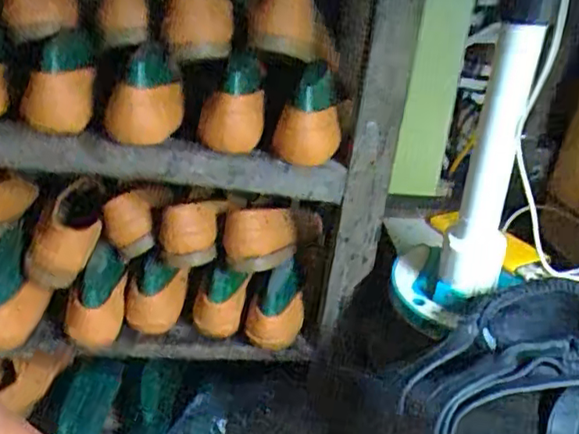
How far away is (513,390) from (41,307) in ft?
1.970

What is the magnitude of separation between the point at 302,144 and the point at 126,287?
324 millimetres

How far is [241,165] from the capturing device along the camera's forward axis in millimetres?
717

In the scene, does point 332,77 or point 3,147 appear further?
point 332,77

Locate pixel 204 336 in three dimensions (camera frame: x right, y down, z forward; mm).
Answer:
(-115, 163, 833)

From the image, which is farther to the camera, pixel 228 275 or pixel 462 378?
pixel 228 275

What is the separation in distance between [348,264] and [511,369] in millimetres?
271

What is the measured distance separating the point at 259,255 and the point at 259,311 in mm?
75

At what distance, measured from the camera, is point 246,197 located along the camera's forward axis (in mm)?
899

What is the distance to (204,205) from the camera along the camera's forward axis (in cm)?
79.7

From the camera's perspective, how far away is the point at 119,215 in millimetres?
856

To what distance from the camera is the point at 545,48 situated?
499mm

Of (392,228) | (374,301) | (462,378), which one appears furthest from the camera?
(392,228)

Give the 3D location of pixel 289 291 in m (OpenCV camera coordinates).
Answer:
(0.000, 0.101, 0.821)

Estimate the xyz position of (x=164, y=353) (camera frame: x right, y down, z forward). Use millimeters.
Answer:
(-169, 185, 832)

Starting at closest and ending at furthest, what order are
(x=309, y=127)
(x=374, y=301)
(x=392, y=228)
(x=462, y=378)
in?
(x=462, y=378)
(x=309, y=127)
(x=374, y=301)
(x=392, y=228)

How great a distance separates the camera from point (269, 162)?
710mm

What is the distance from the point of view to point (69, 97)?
663 millimetres

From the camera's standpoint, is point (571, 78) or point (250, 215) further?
point (250, 215)

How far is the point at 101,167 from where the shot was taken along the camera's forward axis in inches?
28.15

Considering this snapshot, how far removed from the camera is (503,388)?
1.728 ft

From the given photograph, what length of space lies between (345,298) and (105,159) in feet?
1.168

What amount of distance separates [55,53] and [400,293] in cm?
45.5
